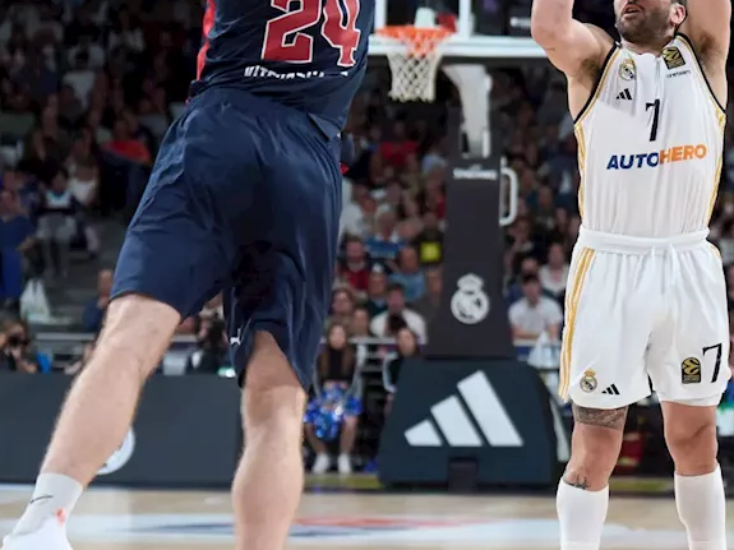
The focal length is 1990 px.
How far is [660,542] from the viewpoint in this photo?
458 inches

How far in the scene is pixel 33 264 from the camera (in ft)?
71.2

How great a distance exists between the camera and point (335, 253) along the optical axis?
531 centimetres

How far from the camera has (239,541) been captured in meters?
5.08

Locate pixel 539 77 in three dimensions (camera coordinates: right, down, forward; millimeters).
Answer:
(2051, -2359, 23587)

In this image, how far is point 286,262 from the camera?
5.08 meters

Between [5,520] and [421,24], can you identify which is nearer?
[5,520]

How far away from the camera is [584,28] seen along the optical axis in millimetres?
6650

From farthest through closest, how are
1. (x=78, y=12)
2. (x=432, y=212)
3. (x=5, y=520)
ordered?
(x=78, y=12) > (x=432, y=212) > (x=5, y=520)

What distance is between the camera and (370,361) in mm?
18619

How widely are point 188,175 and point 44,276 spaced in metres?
17.5

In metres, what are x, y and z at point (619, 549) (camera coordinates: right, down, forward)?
(1.43, 1.55, 11.23)

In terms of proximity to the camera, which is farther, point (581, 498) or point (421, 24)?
point (421, 24)

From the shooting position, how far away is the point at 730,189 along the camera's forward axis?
858 inches

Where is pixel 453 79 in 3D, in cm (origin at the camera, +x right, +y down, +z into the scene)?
(69, -156, 1581)

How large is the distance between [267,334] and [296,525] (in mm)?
7856

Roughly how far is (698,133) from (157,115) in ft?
59.8

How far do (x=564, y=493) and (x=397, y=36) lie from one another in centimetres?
918

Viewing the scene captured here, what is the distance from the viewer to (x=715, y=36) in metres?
6.71

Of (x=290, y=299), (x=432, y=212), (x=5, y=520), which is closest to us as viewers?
(x=290, y=299)

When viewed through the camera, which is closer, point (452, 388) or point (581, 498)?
point (581, 498)

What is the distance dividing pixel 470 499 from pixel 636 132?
28.9 feet

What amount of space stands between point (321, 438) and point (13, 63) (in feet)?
32.0
